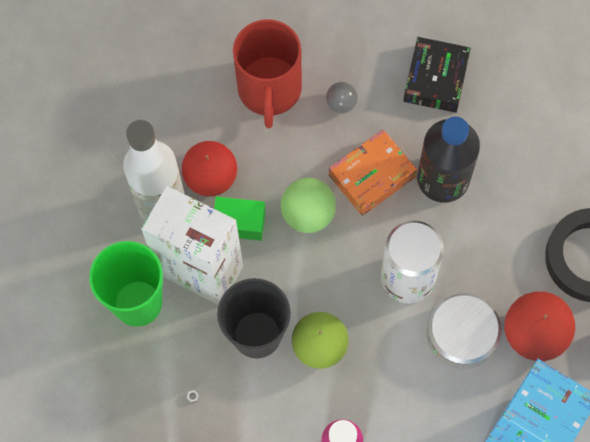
Operator: depth of the ball at [341, 97]
Robot: Along the camera's viewing axis, the ball at [341, 97] is 1.72 m out.
Operator: How far off is the ball at [341, 97] from the point at [444, 7]?
Robot: The ball at [341, 97] lies at a distance from the point at [444, 7] of about 0.20 m.
Operator: Taking 3 m as the threshold, is the point at [404, 181] beyond it from the camera?
Robot: no
Operator: The point at [384, 312] is how far from the camera?
Robot: The camera is separated from the point at [384, 312] by 1.67 m.
Operator: How far is the box at [372, 172] from me, looking through this camera?
Robot: The box at [372, 172] sits 1.70 m from the camera.
